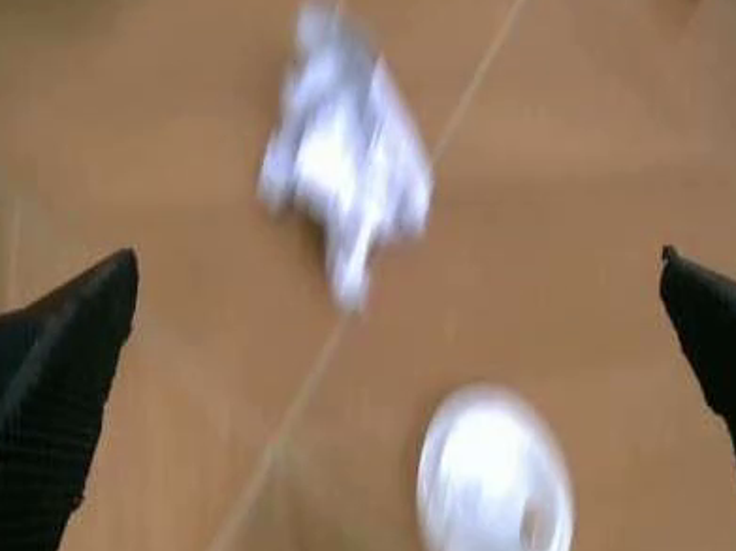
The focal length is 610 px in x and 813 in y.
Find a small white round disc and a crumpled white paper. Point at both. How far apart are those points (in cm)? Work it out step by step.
Small white round disc: pixel (494, 503), depth ≈ 37.3 cm
Crumpled white paper: pixel (343, 164), depth ≈ 37.5 cm
Offset in the image plane ≈ 18.1 cm
Depth offset = 37.5 − 37.3 = 0.2 cm
Distance = √(offset in the image plane² + depth offset²) = √(18.1² + 0.2²) = 18.1 cm
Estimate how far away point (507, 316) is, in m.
0.439
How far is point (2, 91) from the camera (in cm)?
43.3
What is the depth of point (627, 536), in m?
0.387
